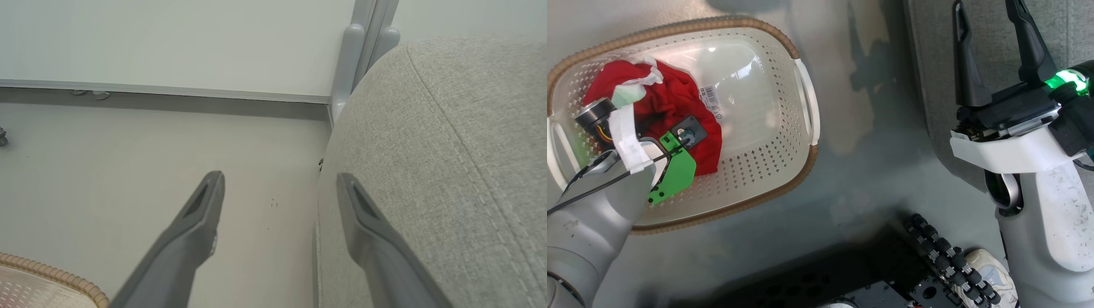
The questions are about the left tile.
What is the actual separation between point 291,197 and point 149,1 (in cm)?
44.3

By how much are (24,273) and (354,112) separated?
0.361 m

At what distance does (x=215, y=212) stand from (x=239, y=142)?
1.744ft

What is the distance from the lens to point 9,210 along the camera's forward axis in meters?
0.470

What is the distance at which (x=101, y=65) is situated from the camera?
590 millimetres

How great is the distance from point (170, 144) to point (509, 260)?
590 millimetres

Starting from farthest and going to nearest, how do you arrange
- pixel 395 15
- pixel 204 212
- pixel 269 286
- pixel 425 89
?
pixel 395 15 > pixel 269 286 > pixel 425 89 > pixel 204 212

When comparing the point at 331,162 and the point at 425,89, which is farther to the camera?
the point at 331,162

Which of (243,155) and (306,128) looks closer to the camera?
(243,155)

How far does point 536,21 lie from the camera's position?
0.507 metres

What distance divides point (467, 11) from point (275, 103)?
17.19 inches

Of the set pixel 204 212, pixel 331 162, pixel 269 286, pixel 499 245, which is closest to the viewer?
pixel 204 212

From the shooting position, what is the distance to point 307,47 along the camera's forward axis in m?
0.560

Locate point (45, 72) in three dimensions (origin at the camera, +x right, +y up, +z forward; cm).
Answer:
(-50.5, 18.1, 60.2)

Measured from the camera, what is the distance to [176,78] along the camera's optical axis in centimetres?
61.0

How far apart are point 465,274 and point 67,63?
29.39 inches

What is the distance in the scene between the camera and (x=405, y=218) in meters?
0.154

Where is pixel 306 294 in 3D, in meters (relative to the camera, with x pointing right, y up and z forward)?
(0.048, -0.202, 0.401)

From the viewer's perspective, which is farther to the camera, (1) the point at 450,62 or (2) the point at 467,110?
(1) the point at 450,62

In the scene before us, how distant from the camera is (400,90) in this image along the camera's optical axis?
0.706 ft

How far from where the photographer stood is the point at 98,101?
27.72 inches

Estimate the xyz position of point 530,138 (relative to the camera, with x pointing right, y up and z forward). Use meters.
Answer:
(0.127, 0.008, 0.137)

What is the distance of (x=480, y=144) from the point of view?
5.77 inches
